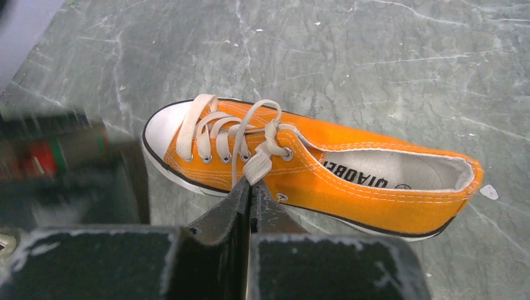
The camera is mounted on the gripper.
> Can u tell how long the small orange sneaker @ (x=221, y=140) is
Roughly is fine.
24 cm.
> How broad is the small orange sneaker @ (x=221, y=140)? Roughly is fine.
6 cm.
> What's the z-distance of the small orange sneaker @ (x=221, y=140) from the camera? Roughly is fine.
20 cm.
